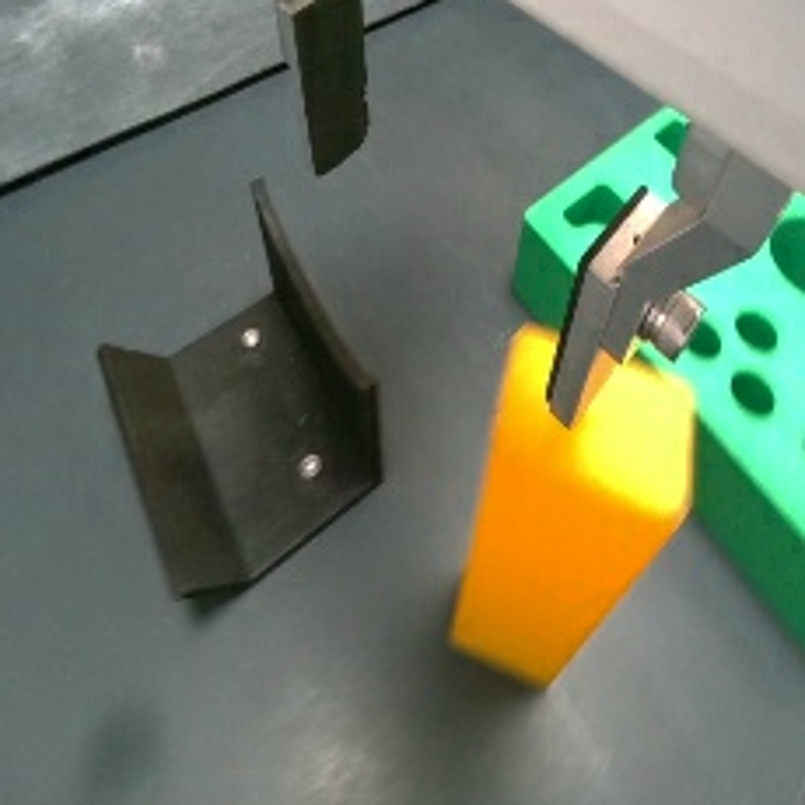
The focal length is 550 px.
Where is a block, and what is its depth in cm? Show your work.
Position in the image: (568, 519)
Opposite edges: (482, 495), (671, 534)
Apparent size = sqrt((671 - 482)^2 + (534 - 495)^2) = 193 px
Actual size: about 5.1 cm
Depth = focal length * actual size / apparent size = 550 * 5.1 / 193 = 14.5 cm
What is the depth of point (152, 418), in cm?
28.3
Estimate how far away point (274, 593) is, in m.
0.271
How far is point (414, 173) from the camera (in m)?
0.405
